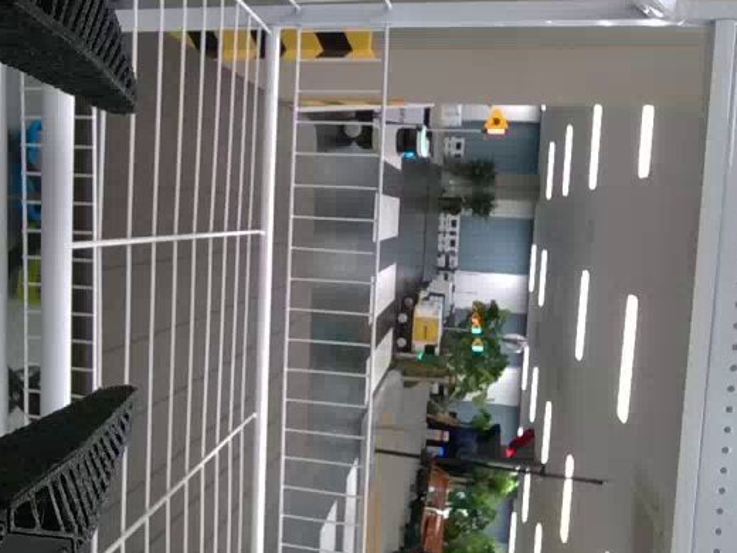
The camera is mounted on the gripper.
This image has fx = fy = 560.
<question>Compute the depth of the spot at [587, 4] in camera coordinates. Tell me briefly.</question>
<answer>0.412 m or so.</answer>
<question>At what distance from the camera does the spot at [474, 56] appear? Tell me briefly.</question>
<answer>Somewhere near 1.486 m.</answer>
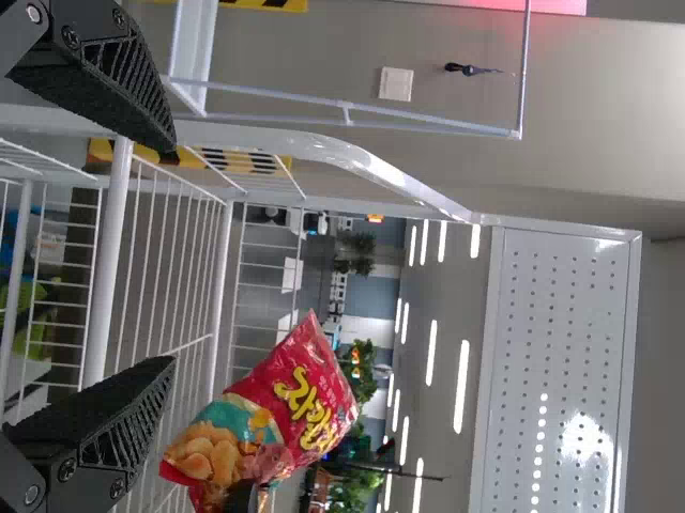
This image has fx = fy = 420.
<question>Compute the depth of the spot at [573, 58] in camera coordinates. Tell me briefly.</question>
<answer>1.558 m or so.</answer>
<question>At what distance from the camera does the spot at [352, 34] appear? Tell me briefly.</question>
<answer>Somewhere near 1.602 m.</answer>
